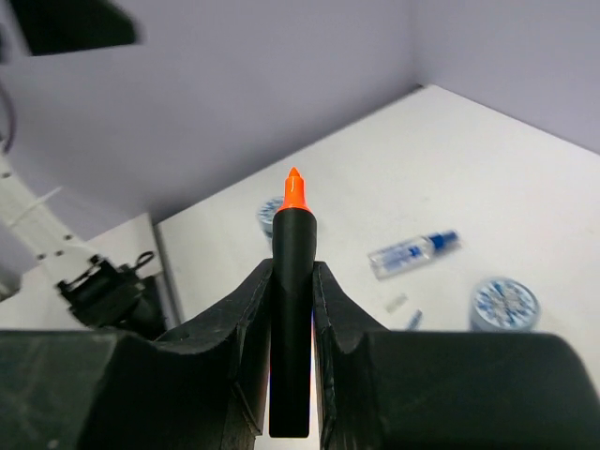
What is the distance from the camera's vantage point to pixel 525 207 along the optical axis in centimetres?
55.1

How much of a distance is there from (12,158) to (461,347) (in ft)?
2.559

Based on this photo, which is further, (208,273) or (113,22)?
(208,273)

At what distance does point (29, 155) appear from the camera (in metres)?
0.619

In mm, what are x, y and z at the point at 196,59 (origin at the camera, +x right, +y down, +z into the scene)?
(-201, -293, 659)

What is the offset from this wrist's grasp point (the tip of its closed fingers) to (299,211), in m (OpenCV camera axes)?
(0.003, -0.023, -0.013)

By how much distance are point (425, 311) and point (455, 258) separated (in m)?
0.097

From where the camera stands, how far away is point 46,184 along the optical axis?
25.89 inches

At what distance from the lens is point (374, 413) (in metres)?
0.030

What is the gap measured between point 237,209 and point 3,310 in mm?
471

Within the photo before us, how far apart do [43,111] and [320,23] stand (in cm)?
52.1

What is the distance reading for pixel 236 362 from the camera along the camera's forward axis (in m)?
0.067

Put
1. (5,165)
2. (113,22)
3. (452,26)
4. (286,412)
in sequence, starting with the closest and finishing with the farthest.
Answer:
(286,412)
(113,22)
(5,165)
(452,26)

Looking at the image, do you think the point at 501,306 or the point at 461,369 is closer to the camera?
the point at 461,369

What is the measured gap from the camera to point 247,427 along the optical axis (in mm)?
83

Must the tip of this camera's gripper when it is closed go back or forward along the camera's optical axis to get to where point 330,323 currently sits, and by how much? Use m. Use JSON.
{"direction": "back", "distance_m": 0.066}

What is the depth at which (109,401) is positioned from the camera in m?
0.031

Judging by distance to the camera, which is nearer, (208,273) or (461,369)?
(461,369)

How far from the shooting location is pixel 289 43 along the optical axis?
721 millimetres

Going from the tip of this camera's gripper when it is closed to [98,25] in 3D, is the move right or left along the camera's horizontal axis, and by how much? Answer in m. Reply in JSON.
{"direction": "left", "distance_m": 0.111}

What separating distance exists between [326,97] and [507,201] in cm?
44.7

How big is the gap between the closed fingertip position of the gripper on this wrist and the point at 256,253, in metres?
0.483

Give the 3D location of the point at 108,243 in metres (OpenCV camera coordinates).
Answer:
(-0.403, 0.042, 0.737)

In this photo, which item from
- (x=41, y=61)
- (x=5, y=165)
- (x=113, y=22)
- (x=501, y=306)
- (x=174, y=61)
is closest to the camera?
(x=113, y=22)

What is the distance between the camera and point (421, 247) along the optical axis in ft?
1.690

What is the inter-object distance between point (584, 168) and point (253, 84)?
60.0 cm

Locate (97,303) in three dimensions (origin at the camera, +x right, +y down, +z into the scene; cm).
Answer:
(-26.4, 10.1, 45.5)
